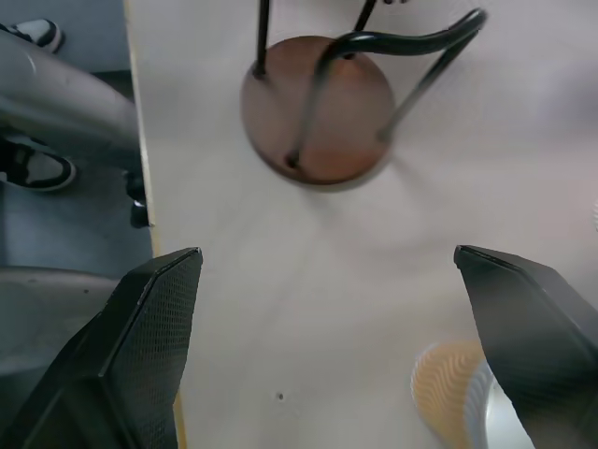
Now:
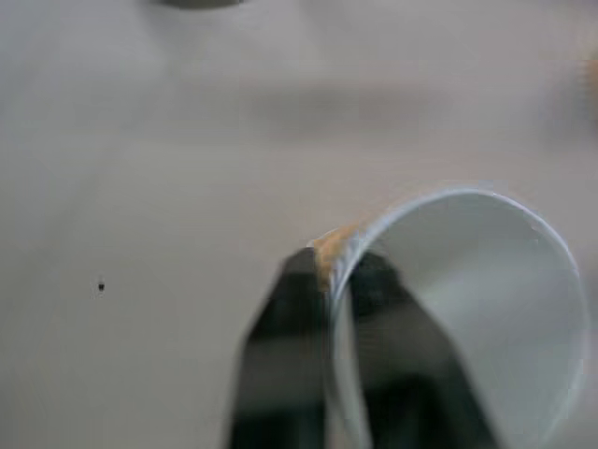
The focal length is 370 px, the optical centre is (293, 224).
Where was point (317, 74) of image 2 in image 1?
[423, 231]
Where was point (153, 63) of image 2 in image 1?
[318, 233]
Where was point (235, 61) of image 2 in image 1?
[370, 227]
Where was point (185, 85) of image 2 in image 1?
[339, 246]
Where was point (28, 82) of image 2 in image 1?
[241, 252]
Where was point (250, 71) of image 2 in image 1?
[380, 233]
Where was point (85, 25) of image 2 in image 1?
[275, 212]
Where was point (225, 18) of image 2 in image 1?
[361, 199]
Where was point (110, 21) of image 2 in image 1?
[290, 208]
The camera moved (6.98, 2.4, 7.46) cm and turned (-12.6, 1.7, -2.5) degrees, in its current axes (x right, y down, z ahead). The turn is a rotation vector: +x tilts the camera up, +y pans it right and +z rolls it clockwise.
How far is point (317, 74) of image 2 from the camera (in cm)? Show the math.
Match in image 1: (423, 231)
Lens distortion: small
Without the rotation = (423, 231) rotated by (12.6, -1.7, 2.5) degrees = (414, 155)
Shift in x = 414 − 317 = 97 px
Pixels from centre = 414 − 293 = 121 px
Depth = (focal length × move right − pixels from centre × move ahead) ÷ shift = (370 × 6.98 − 121 × 7.46) ÷ 97 = (2582.6 − 902.66) ÷ 97 = 1679.94 ÷ 97 = 17.3 cm
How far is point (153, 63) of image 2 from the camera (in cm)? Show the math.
Match in image 1: (318, 233)
Lens distortion: small
Without the rotation = (318, 233) rotated by (12.6, -1.7, 2.5) degrees = (309, 152)
Shift in x = 309 − 153 = 156 px
Pixels from centre = 309 − 293 = 16 px
Depth = (focal length × move right − pixels from centre × move ahead) ÷ shift = (370 × 6.98 − 16 × 7.46) ÷ 156 = (2582.6 − 119.36) ÷ 156 = 2463.24 ÷ 156 = 15.8 cm
